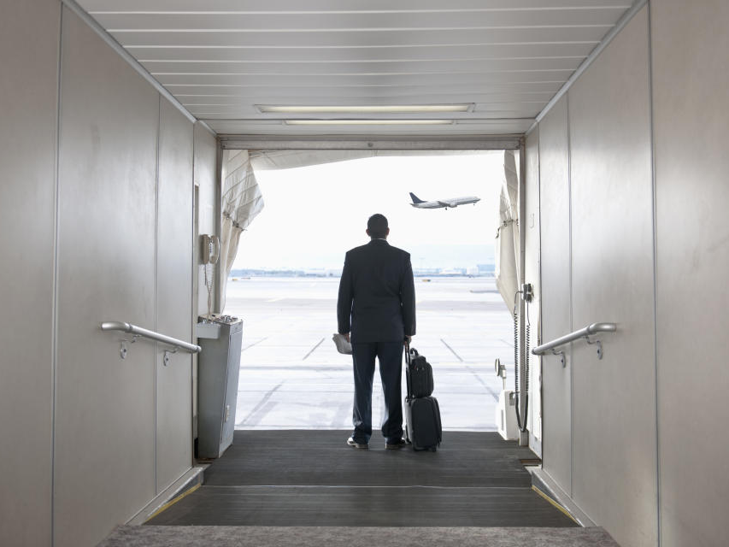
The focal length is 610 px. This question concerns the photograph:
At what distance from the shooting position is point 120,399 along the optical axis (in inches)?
117

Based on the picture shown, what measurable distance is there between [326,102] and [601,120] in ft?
6.09

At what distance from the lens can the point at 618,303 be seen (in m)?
2.68

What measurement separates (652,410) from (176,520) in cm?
241

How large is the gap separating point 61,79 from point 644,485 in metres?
2.78

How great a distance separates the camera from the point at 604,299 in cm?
286

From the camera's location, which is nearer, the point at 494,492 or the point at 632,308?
the point at 632,308

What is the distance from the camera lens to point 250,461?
4400 mm

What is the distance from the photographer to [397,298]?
467cm

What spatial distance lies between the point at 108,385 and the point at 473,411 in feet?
13.4

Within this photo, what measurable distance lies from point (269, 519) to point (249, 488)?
0.58m

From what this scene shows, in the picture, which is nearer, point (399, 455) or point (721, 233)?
point (721, 233)

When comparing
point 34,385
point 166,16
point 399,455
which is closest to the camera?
point 34,385

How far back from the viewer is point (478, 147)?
5076 millimetres

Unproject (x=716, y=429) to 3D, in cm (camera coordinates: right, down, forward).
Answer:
(106, 47, 182)

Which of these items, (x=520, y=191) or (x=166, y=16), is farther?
(x=520, y=191)

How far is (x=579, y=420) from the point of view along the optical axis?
329 centimetres

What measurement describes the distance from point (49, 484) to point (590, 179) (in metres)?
2.77

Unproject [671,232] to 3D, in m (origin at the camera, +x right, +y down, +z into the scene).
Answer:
(1.10, -0.15, 2.17)

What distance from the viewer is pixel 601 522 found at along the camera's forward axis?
2.87 meters

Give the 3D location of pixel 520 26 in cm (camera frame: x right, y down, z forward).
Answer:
(72, -114, 280)

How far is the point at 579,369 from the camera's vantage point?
3.30m

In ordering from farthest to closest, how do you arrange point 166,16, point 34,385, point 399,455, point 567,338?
point 399,455 → point 567,338 → point 166,16 → point 34,385
